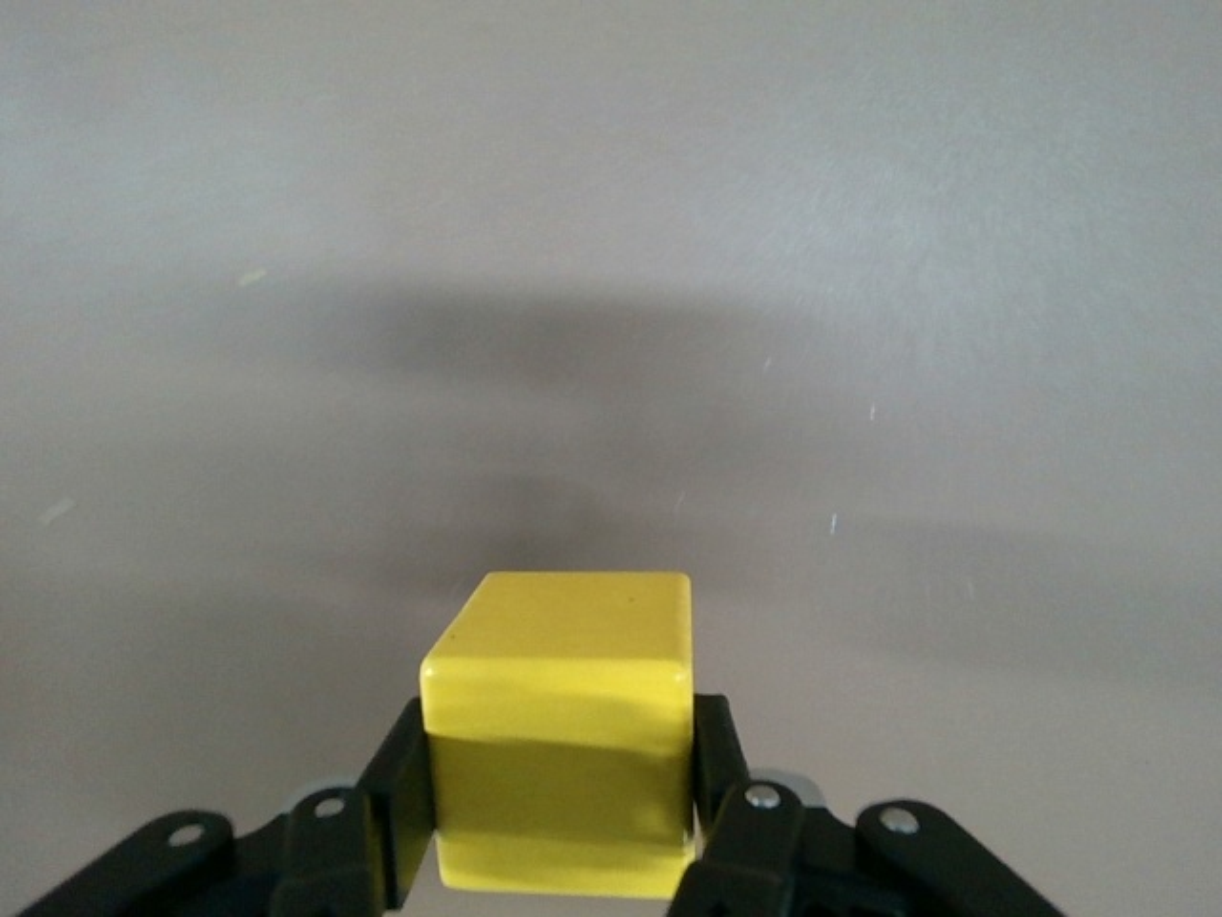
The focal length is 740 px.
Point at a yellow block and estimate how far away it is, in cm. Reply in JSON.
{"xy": [558, 679], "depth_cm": 13.5}
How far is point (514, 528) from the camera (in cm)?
29.9
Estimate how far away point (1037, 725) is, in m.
0.285
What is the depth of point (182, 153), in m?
0.286
